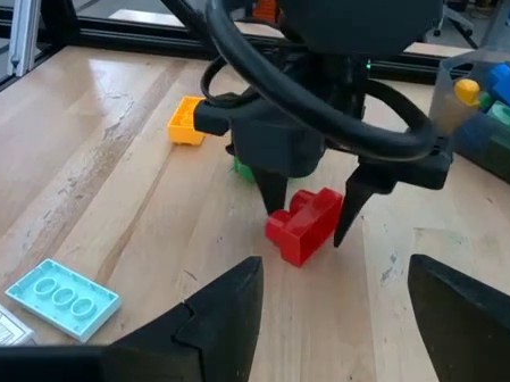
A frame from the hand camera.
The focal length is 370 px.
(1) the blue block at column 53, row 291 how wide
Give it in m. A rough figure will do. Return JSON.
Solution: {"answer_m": 0.03}
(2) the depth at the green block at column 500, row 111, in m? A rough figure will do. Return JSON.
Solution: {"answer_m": 0.38}
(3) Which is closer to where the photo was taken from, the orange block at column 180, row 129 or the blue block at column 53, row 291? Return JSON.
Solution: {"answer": "blue block"}
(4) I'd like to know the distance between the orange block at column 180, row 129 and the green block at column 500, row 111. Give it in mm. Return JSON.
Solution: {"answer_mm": 329}
